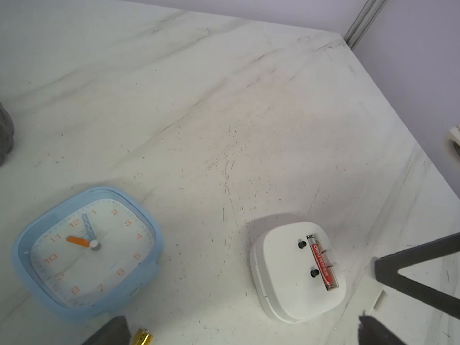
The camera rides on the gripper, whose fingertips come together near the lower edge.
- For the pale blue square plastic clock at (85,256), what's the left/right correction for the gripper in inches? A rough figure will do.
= 5 left
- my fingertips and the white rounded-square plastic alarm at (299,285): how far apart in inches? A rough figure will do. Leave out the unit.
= 6
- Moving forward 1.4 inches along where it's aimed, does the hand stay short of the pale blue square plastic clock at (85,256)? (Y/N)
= Y
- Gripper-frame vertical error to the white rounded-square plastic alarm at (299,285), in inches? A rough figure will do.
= 3 down
